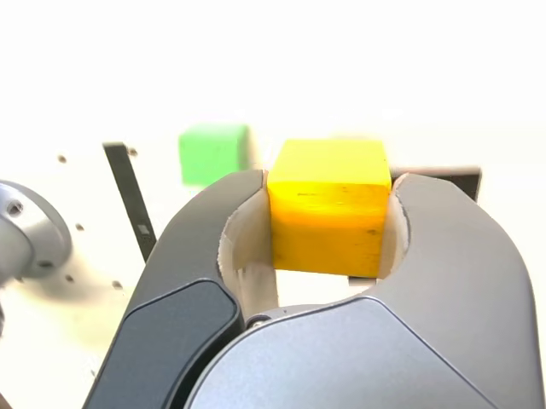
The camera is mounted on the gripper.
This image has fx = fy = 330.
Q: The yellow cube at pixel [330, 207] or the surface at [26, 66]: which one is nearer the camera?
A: The yellow cube at pixel [330, 207]
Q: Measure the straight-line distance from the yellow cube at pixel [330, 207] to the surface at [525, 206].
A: 21.8 cm
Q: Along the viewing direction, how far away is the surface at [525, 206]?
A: 23.9 cm
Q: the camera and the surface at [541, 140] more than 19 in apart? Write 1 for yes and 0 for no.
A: 0
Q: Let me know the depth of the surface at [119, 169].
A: 26.1 cm
